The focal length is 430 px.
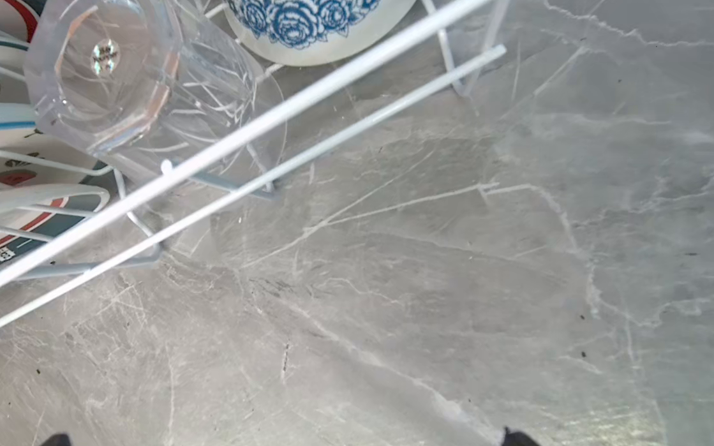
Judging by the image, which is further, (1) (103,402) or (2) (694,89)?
(1) (103,402)

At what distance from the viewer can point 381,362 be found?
219mm

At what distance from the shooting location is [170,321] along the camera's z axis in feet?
0.794

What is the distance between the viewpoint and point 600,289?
20.8 centimetres

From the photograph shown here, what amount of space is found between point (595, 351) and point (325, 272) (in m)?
0.123

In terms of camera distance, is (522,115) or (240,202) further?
(240,202)

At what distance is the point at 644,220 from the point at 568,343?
0.059m

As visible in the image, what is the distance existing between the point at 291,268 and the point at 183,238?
0.072 m

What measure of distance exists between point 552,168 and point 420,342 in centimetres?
9.9

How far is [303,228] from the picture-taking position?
23.6 centimetres

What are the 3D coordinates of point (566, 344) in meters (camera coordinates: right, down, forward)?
(0.089, 0.049, 0.208)

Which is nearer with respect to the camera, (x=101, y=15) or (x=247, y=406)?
(x=101, y=15)

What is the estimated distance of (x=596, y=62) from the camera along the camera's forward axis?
0.222 meters

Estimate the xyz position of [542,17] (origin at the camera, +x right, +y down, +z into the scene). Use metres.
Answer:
(0.089, -0.096, 0.230)

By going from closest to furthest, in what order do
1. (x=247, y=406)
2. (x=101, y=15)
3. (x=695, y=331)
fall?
(x=101, y=15)
(x=695, y=331)
(x=247, y=406)

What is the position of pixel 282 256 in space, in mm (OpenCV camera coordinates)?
(-43, 17, 236)

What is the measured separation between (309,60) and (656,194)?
16.3 cm

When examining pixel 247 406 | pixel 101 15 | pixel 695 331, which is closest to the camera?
pixel 101 15

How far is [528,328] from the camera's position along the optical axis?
211 mm

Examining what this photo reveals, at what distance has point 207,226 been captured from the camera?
24.6 centimetres

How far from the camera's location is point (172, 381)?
237 millimetres

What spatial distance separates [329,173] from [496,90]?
0.092 meters

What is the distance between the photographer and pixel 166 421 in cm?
23.4
